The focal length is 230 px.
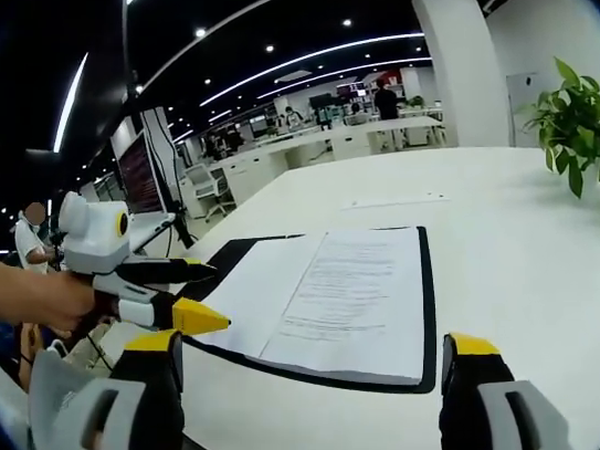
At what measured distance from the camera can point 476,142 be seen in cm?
196.7

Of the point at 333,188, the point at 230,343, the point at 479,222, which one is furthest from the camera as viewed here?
the point at 333,188

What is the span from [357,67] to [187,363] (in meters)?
6.957

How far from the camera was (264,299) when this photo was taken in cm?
35.1

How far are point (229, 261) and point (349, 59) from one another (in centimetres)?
672.8

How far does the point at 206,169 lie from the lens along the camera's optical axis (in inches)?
123.91

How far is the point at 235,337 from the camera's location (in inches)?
11.33

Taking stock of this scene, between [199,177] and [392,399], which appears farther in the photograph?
[199,177]

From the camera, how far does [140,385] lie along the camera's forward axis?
7.2 centimetres

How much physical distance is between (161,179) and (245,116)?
5923mm

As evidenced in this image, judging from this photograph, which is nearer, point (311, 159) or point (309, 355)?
point (309, 355)

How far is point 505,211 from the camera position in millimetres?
353

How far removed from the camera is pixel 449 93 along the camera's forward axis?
1927mm

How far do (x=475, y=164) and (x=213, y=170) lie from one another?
134.80 inches

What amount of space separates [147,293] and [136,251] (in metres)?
0.409

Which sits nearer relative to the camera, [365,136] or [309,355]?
[309,355]

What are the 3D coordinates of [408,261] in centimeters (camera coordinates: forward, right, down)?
(32.5, 16.4, 5.4)

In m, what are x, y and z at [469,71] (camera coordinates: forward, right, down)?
(1.614, 1.808, -1.721)

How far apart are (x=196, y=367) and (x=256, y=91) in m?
6.467

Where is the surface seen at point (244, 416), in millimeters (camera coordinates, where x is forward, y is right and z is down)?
(184, -62, 204)

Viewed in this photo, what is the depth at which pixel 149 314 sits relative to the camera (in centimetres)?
15.2

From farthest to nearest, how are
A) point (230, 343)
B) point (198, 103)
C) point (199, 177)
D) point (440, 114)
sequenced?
point (198, 103) → point (440, 114) → point (199, 177) → point (230, 343)

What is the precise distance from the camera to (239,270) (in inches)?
18.25
